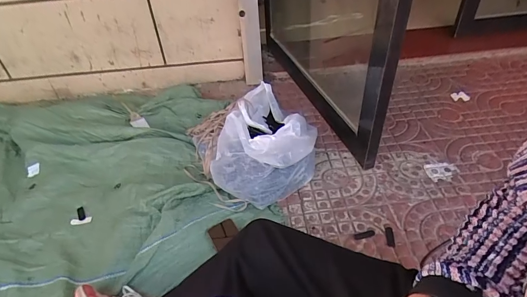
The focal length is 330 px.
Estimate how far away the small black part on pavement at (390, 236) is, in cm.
87.0
